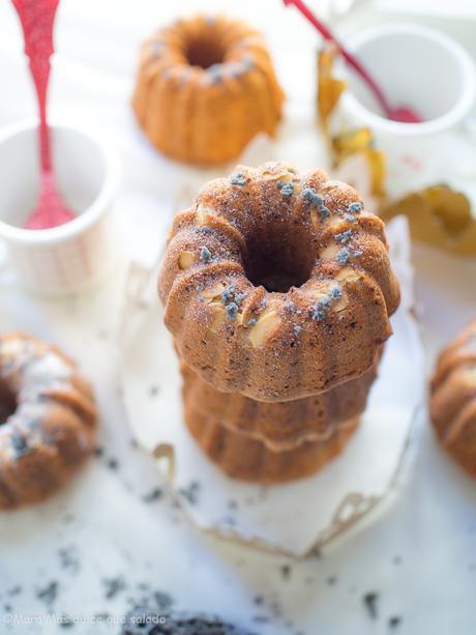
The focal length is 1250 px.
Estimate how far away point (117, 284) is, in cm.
73.0
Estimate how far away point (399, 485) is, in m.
0.659
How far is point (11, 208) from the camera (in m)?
0.708
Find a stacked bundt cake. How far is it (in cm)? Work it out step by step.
Position in the image: (276, 318)
Edges: (270, 480), (279, 163)
Apparent span = sqrt((279 - 270)^2 + (480 - 163)^2) = 317 px
True span: about 14.0 cm
Distance = focal length * true span / apparent span = 1250 * 14.0 / 317 = 55.2 cm
